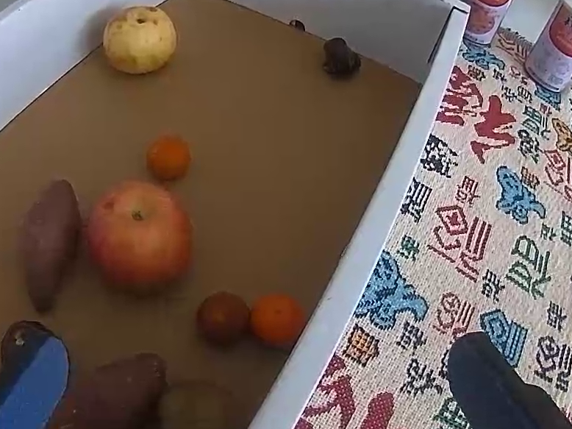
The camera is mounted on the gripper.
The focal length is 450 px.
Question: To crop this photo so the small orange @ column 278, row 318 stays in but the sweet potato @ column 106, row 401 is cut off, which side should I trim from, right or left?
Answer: left

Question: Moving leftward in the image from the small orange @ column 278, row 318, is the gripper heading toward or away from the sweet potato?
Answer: toward

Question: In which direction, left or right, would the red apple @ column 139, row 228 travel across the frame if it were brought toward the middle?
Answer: right

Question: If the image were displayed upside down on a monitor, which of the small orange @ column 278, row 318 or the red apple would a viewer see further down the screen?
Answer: the red apple

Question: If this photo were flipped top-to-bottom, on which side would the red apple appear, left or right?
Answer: left

